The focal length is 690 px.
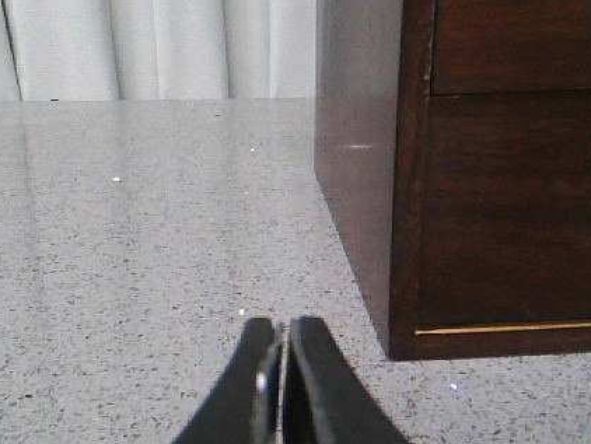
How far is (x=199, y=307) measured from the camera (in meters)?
0.345

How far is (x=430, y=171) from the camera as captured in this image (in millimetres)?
269

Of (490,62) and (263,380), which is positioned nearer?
(263,380)

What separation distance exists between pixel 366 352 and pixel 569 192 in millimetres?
109

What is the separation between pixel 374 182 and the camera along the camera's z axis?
305 mm

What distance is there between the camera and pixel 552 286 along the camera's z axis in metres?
0.295

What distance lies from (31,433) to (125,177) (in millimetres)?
288

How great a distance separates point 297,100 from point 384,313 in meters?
0.483

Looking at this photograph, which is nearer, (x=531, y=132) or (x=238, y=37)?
(x=531, y=132)

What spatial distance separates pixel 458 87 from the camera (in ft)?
0.847

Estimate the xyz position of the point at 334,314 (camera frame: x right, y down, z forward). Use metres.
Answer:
(0.019, 0.045, 0.339)

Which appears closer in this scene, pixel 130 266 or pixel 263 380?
pixel 263 380

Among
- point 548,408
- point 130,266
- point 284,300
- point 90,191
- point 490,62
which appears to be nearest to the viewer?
point 490,62

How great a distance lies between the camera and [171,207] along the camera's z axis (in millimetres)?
466

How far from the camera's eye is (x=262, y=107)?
0.725 m

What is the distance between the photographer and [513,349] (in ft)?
0.998

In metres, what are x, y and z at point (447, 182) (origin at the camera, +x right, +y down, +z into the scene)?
(0.060, -0.016, 0.272)

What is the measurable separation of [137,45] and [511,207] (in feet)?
1.833

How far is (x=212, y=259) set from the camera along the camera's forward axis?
0.393m

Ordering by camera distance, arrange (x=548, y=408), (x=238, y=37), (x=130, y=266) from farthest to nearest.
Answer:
(x=238, y=37) > (x=130, y=266) > (x=548, y=408)

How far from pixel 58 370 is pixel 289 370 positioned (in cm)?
22.8

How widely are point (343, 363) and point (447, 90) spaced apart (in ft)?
0.597

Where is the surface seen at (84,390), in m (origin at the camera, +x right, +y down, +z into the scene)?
(-0.086, 0.068, 0.286)
